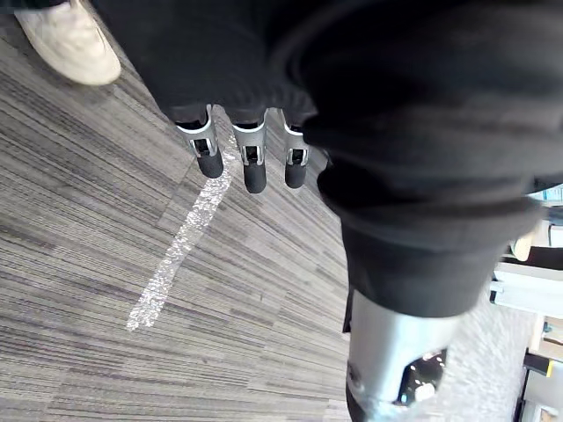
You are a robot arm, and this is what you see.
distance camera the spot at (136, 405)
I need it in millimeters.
569 mm.
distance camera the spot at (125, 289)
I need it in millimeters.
534 mm.
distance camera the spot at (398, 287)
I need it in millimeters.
71 mm.
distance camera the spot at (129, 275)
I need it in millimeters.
537 mm.
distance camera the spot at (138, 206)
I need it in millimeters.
534 mm.
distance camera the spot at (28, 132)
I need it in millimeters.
413 mm.
